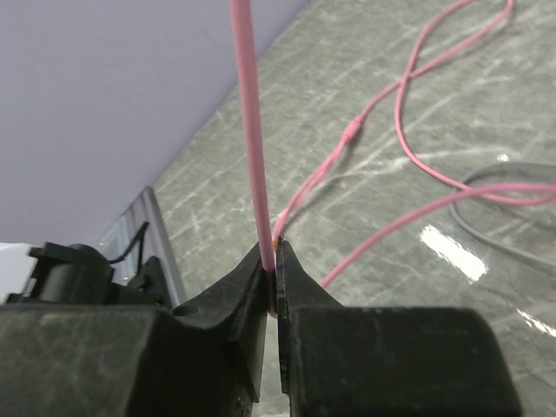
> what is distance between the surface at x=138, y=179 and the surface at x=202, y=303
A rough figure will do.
about 60 cm
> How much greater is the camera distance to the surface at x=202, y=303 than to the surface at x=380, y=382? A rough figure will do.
about 5 cm
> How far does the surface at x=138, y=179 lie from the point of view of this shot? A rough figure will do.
about 62 cm
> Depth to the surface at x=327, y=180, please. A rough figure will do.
about 35 cm
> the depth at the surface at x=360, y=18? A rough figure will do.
about 45 cm
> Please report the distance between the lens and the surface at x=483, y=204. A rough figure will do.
about 24 cm
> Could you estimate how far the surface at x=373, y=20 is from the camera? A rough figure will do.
about 43 cm
